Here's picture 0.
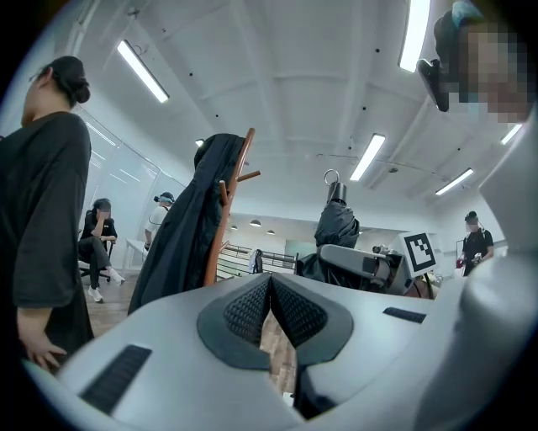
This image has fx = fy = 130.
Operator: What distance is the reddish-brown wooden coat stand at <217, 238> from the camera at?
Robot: Estimated at 0.41 m.
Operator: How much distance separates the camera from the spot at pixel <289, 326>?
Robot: 0.08 m or so.
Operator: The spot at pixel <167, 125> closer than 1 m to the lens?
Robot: nope
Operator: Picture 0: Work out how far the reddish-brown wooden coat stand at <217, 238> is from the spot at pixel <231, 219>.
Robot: I'd say 5.03 m.
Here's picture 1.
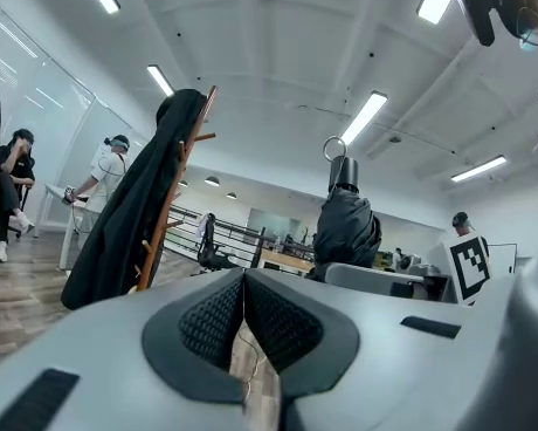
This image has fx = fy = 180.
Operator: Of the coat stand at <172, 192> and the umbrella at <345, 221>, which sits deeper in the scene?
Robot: It would be the coat stand.
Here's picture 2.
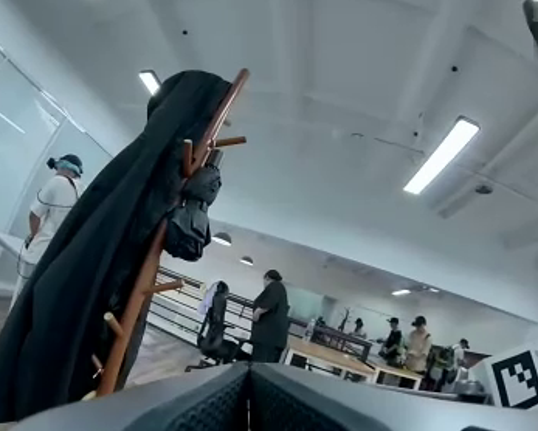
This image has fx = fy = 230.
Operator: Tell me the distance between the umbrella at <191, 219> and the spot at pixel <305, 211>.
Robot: Somewhere around 3.93 m.
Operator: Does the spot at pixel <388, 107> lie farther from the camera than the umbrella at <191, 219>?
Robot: yep
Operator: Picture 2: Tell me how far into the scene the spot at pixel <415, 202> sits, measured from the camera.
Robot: Approximately 4.03 m.
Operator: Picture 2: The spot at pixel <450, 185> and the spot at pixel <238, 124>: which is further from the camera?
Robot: The spot at pixel <238, 124>, it's more distant.
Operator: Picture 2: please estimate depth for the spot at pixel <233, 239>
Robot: I'd say 5.21 m.
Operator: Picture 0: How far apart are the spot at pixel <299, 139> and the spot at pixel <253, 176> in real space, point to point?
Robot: Estimated: 3.03 m.
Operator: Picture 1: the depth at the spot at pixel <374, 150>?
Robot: Maybe 3.81 m.
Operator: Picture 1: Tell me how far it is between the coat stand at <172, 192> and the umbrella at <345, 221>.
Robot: 0.65 m or so.
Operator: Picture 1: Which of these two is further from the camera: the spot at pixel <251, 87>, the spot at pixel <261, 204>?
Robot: The spot at pixel <261, 204> sits farther back.
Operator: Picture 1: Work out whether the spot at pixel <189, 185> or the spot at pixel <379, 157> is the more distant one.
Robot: The spot at pixel <189, 185>, it's more distant.
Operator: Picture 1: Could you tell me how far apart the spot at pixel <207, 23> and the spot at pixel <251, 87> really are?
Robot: About 1.52 m, straight-line.
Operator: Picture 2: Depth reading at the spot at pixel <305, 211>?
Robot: Its depth is about 4.32 m.
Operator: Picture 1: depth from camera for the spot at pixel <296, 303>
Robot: About 0.08 m from the camera.
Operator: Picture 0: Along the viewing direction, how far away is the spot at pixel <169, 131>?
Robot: The depth is 2.38 m.
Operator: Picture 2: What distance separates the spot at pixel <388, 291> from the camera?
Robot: Roughly 4.56 m.
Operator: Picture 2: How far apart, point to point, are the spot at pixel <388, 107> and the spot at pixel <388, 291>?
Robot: Looks like 3.56 m.
